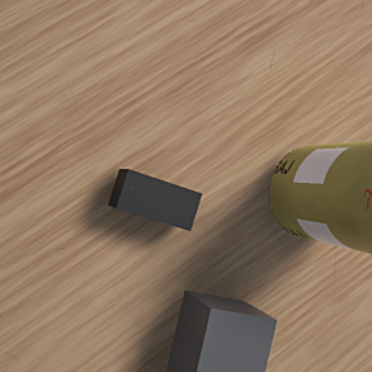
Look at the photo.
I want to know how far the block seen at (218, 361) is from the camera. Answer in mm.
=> Estimated at 317 millimetres.
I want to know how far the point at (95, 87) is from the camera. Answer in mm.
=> Estimated at 334 millimetres.
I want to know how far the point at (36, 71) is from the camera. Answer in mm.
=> Estimated at 321 millimetres.
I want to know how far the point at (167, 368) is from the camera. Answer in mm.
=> Estimated at 356 millimetres.
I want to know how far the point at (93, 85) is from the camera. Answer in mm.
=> Estimated at 333 millimetres.
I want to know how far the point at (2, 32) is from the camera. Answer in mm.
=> Estimated at 314 millimetres.
